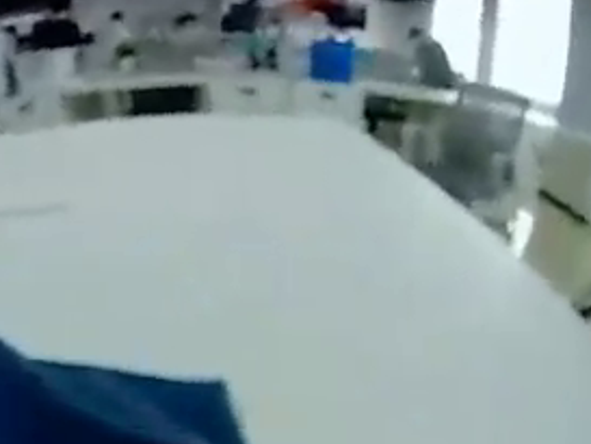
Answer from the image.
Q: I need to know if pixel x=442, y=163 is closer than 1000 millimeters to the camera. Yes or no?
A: No.
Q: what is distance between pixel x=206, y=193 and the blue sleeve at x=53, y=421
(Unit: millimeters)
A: About 309 millimeters, straight-line.
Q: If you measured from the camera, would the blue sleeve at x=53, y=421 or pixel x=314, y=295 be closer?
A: I'd say the blue sleeve at x=53, y=421.
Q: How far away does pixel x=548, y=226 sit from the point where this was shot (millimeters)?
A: I'd estimate 3043 millimeters.
